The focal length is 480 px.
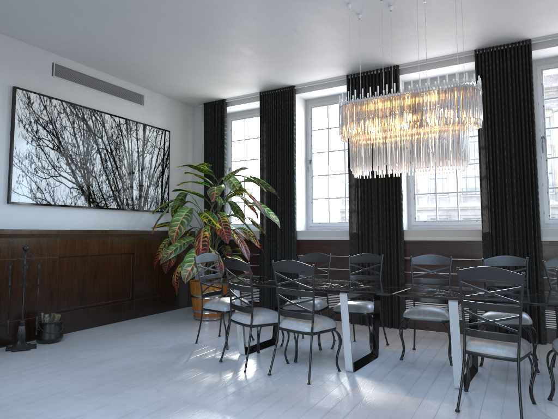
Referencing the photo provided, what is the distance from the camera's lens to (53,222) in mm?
5647

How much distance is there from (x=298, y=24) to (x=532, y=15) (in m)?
2.30

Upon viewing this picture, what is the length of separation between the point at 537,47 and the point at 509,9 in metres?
1.02

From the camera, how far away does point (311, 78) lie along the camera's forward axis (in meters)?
6.70

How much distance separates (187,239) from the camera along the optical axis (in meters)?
6.48

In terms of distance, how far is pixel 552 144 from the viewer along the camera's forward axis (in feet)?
18.2

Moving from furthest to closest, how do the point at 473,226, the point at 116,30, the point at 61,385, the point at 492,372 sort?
the point at 473,226, the point at 116,30, the point at 492,372, the point at 61,385

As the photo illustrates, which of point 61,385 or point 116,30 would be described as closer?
point 61,385

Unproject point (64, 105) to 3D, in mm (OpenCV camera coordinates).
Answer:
(-2583, -1024, 5816)

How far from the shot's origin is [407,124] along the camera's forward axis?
4.09 m

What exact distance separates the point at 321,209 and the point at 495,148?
2.56m

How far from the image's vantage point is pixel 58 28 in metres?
5.04

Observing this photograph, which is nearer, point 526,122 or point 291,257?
point 526,122

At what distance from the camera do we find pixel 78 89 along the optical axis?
6049 mm

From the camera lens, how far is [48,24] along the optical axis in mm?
4948

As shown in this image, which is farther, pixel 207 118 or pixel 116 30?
pixel 207 118

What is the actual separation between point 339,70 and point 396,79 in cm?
74

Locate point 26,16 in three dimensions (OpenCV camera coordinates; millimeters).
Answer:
(-2490, -1712, 4771)

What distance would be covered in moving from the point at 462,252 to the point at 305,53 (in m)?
2.99

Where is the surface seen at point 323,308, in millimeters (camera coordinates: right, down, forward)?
(462, 1231, 5026)

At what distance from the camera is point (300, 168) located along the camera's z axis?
23.5 ft

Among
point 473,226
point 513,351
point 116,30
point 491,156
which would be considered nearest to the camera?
point 513,351

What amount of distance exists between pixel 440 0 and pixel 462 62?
1.56m
